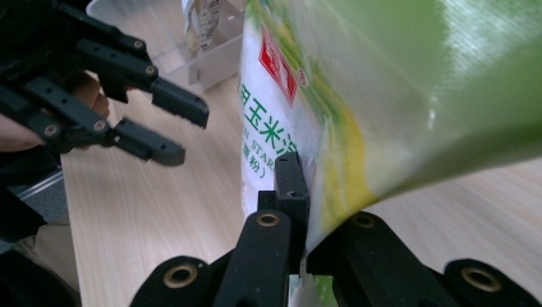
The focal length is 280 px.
Operator: farther from camera: the starch bag at (307,115) than pixel (393,293)? (Y/N)
Robot: Y
Operator: What's farther from the viewpoint: pixel (46,285) or pixel (54,63)?
Robot: pixel (46,285)
Operator: Work out whether pixel (239,221) or pixel (454,280) is the more distant one.
Robot: pixel (239,221)
Operator: Give the depth of pixel (262,247) relative to the camera. Answer in cm. A rough figure will do.
Robot: approx. 6cm
Operator: i need the depth for pixel (69,63)
Answer in cm. A rough figure will do.
Robot: approx. 18cm
Operator: Distance of pixel (454,280) relative to the starch bag at (307,115)? Answer in cm. A rough figure will do.
Robot: approx. 6cm
